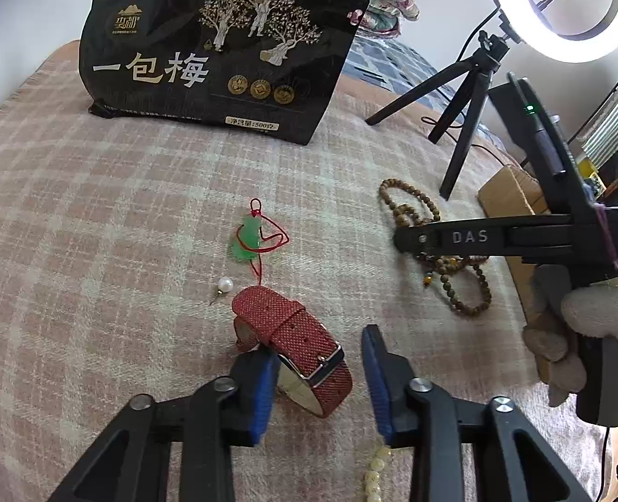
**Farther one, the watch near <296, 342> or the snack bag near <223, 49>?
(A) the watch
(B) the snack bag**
B

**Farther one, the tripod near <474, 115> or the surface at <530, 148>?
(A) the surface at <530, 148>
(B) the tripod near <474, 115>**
B

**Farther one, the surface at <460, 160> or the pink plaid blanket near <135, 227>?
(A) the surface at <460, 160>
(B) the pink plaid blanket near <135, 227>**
A

